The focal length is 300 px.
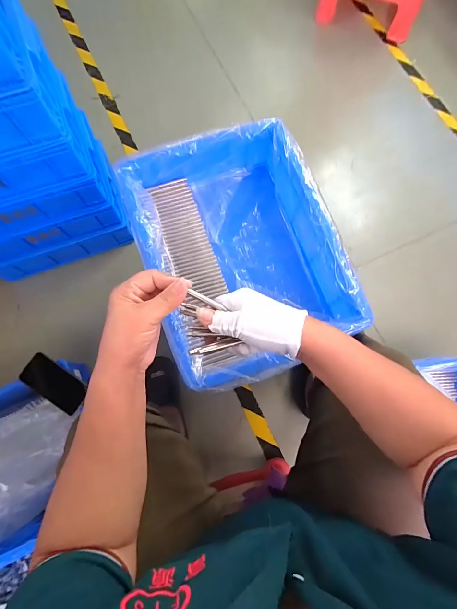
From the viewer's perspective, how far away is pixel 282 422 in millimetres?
821

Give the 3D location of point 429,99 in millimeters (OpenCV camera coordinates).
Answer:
(686, -702, 1036)

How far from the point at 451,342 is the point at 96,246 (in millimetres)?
1221

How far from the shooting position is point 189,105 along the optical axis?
3.496 feet

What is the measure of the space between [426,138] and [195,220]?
95.3 cm

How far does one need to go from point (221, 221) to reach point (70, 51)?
1.011 meters

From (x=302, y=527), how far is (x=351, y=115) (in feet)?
3.843

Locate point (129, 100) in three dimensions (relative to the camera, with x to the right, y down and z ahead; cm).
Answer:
(-33.0, -68.1, 101.5)

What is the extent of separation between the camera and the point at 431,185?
1.040m

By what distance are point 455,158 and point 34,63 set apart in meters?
1.162

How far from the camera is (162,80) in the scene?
102.3 cm

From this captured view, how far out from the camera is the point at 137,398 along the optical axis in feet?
1.100

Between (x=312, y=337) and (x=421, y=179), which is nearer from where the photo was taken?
(x=312, y=337)

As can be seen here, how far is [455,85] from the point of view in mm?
1055

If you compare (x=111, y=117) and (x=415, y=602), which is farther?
(x=111, y=117)

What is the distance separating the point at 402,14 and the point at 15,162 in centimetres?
129.0

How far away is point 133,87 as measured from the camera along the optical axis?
1.004 meters

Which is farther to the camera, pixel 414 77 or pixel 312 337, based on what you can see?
pixel 414 77

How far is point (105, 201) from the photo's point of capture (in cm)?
73.1

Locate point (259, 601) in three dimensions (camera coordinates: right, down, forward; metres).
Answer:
(0.019, 0.180, 0.184)

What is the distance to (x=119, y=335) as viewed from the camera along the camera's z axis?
30.4cm

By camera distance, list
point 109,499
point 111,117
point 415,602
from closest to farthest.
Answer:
point 415,602
point 109,499
point 111,117

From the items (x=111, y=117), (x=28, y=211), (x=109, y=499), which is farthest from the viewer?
(x=111, y=117)
